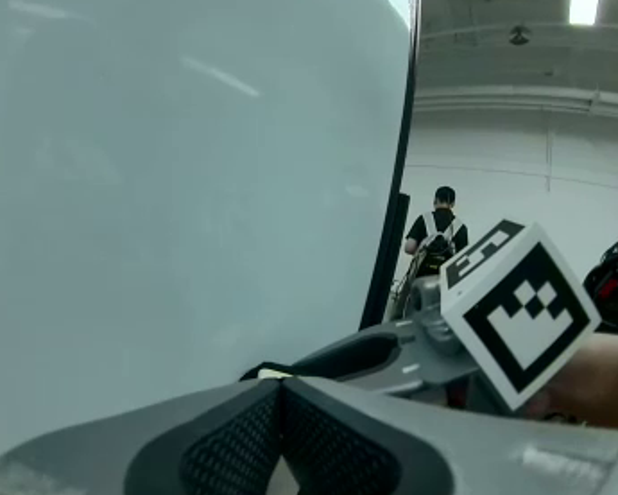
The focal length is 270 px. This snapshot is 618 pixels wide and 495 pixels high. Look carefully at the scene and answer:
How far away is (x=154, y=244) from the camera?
0.14m

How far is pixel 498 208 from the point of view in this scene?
233.7 centimetres

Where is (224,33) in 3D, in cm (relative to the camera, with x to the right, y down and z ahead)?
(-4.9, -13.4, 13.5)

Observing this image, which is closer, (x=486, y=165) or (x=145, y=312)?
(x=145, y=312)

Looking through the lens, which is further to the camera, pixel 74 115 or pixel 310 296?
pixel 310 296

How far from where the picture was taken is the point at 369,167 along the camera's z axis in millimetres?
286

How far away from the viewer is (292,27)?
173 mm

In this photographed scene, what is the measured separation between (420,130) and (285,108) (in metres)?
2.91

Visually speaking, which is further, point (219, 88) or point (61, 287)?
point (219, 88)

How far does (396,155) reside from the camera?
1.063 ft

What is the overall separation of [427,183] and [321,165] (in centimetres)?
274.9

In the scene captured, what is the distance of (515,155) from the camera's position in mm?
2216

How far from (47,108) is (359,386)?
0.704ft

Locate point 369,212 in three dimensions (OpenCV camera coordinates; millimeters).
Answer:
(68, -39, 301)

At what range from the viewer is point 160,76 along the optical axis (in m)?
0.12

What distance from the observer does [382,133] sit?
29.3 cm

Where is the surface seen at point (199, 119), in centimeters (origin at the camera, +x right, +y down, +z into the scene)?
(-6.2, -7.5, 14.0)

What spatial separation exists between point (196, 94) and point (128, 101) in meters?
0.04

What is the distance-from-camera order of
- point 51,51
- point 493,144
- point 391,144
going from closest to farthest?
1. point 51,51
2. point 391,144
3. point 493,144

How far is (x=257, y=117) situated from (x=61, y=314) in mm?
168

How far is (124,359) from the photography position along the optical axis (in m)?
0.13

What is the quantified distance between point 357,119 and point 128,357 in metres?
0.28

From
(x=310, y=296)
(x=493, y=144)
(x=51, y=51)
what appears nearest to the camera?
(x=51, y=51)
